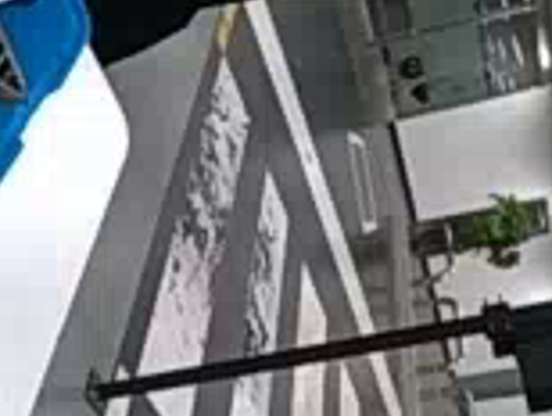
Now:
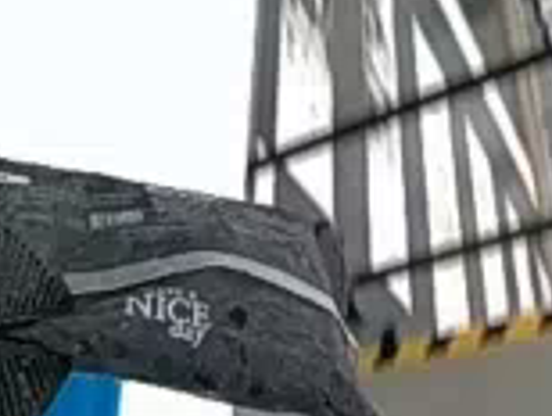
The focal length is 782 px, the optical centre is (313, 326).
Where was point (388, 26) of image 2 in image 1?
[277, 268]
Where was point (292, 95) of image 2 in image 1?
[166, 321]
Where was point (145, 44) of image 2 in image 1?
out of view
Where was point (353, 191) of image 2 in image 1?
out of view
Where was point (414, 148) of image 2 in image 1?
[284, 384]
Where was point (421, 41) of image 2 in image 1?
[307, 284]
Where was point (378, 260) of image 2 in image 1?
out of view
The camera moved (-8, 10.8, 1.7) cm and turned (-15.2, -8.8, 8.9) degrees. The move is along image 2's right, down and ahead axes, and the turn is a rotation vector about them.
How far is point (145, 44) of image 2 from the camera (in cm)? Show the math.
Match in image 1: out of view, so can't triangulate
Estimated depth ≈ 52.9 cm
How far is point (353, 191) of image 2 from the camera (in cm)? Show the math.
Match in image 1: out of view, so can't triangulate
Estimated depth ≈ 309.1 cm
